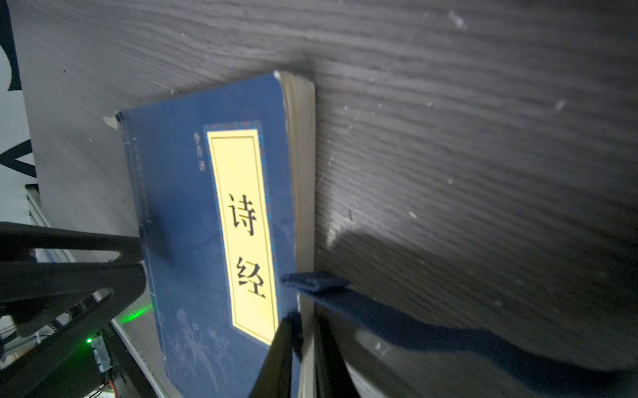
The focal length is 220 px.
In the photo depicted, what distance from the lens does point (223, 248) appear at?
0.342 feet

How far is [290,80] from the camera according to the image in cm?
7.0

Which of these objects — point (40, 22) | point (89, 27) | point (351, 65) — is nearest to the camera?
point (351, 65)

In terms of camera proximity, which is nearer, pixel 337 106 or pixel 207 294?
pixel 337 106

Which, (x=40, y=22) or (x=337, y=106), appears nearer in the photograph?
(x=337, y=106)

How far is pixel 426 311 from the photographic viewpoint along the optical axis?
74 mm

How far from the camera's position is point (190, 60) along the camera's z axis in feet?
0.358

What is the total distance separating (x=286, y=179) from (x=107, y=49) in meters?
0.169

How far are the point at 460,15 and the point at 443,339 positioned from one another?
0.085m

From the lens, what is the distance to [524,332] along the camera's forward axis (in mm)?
61

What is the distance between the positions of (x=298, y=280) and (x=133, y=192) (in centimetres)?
12.8

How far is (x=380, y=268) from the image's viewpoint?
7.9 cm

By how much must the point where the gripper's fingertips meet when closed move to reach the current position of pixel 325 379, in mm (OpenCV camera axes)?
(6, -2, -30)

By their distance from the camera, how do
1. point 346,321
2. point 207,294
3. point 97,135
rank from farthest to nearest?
point 97,135 → point 207,294 → point 346,321

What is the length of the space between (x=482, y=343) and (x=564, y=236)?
35 mm

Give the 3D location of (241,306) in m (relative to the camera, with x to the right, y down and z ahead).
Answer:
(-0.031, 0.047, 0.106)

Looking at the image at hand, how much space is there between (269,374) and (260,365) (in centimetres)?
5.2

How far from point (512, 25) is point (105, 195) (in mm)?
273

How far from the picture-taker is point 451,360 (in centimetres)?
7.1

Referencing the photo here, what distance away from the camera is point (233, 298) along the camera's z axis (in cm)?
10.8

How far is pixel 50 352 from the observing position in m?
0.096

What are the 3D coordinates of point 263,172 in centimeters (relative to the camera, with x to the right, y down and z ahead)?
(-1.6, -0.9, 8.1)

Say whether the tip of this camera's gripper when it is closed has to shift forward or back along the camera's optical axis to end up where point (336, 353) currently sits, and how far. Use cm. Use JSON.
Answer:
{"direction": "back", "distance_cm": 2.3}

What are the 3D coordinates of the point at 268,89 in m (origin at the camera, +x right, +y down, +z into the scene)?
(-0.012, -0.033, 0.071)

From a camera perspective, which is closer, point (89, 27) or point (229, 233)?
point (229, 233)

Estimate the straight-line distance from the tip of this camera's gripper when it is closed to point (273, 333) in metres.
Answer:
0.014

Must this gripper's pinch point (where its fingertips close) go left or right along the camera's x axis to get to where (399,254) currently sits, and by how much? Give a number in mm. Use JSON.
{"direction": "right", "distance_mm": 32}
